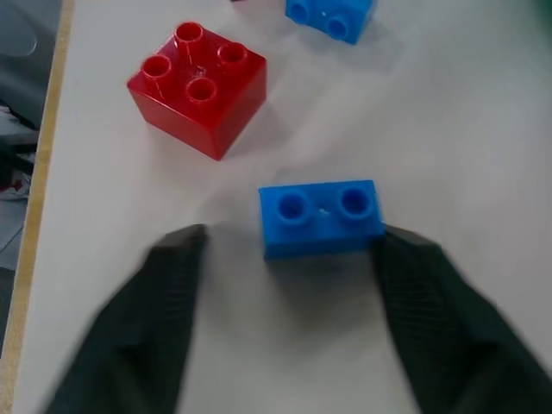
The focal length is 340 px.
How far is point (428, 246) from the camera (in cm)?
7.7
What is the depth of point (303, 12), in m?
0.14
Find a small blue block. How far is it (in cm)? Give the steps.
Pixel: (319, 218)
Edge pixels: (262, 223), (380, 212)
Size in pixels = √((380 − 262)² + (223 − 212)²) = 119 px
True size ≈ 3.3 cm
Distance = focal length × true size ÷ size in pixels = 340 × 3.3 ÷ 119 = 9.4 cm
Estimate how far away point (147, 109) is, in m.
0.11
